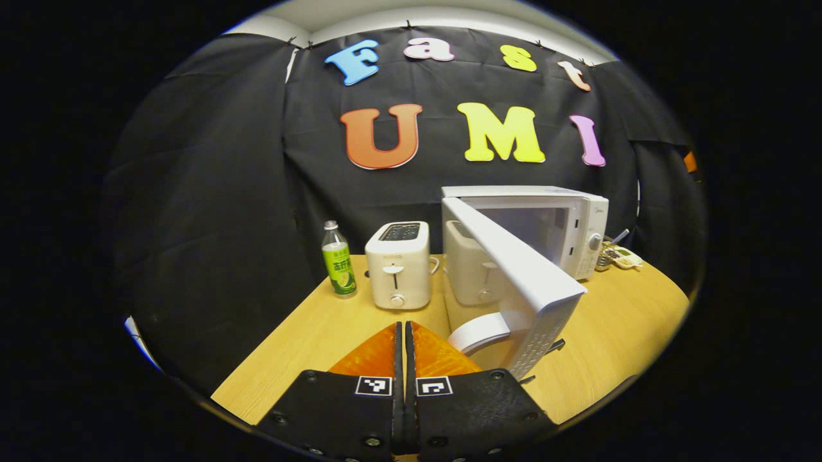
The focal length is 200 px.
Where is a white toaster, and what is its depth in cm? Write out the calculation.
Pixel: (399, 262)
Opposite edges: (368, 267), (430, 264)
Apparent size = sqrt((430 - 368)^2 + (267 - 264)^2) = 62 px
Real size ≈ 11.6 cm
Depth = focal length * real size / apparent size = 200 * 11.6 / 62 = 37.4 cm
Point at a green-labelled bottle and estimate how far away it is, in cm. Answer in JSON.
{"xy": [338, 260], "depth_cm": 42.3}
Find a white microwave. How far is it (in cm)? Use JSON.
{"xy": [564, 218], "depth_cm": 36.2}
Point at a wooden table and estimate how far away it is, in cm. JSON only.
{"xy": [308, 339], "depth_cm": 29.7}
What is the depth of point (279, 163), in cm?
62.9
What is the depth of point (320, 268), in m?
0.806
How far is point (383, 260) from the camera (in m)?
0.367
